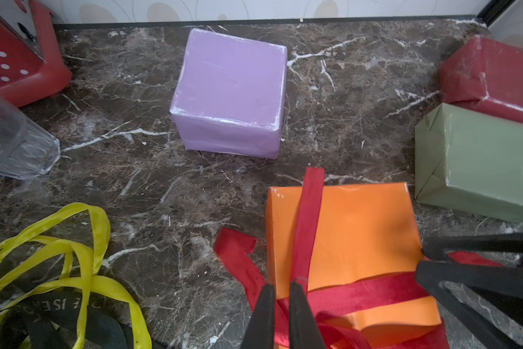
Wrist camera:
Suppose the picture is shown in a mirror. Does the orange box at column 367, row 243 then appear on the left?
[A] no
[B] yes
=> [B]
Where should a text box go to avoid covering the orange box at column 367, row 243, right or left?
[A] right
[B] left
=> [B]
